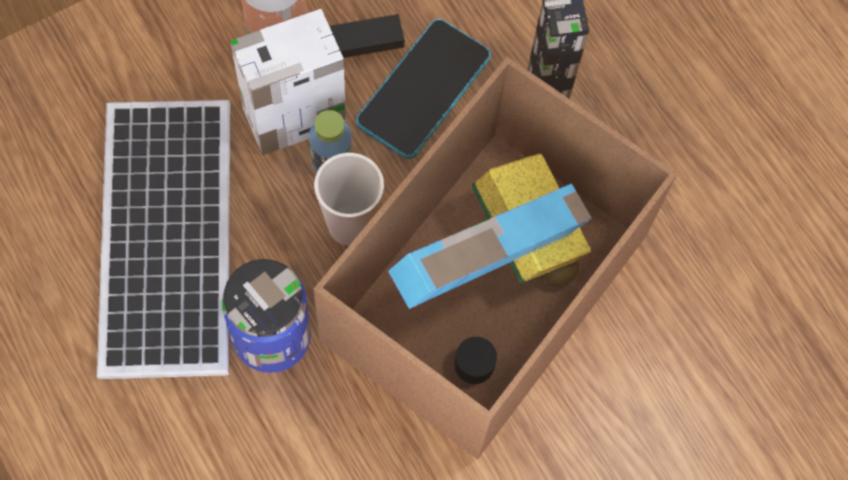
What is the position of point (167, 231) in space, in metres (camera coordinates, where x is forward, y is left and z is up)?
(1.528, 0.264, 0.009)

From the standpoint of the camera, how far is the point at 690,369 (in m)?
1.513

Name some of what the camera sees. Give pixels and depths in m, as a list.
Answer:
- keyboard (165, 240): 1.527 m
- bottle (328, 138): 1.490 m

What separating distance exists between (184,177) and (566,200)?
40.9cm

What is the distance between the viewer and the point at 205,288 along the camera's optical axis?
1.508m

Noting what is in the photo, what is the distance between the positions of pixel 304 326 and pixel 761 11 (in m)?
0.641

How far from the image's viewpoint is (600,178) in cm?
150.8

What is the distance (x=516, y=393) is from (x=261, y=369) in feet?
0.883

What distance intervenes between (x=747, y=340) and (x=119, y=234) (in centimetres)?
65.5

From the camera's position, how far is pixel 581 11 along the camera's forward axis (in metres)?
1.428

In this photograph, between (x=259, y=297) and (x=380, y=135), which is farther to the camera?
(x=380, y=135)

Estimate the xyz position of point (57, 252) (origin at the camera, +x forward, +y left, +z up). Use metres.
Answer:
(1.534, 0.379, -0.013)

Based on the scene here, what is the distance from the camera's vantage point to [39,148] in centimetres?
157.3

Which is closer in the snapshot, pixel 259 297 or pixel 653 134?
pixel 259 297

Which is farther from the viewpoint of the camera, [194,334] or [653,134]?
[653,134]

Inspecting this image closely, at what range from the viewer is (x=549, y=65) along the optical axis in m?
1.481

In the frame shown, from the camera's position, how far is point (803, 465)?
4.862 ft

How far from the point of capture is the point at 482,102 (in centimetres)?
144.4
